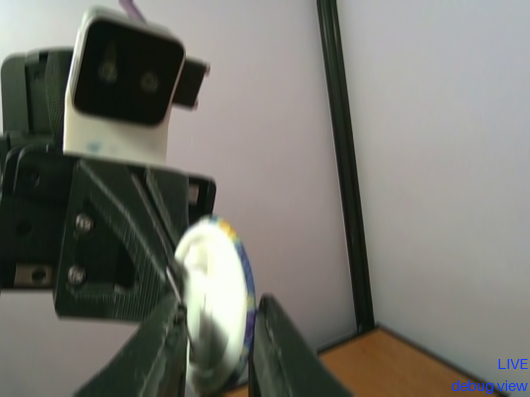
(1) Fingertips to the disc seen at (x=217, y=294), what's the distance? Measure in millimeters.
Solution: 5 mm
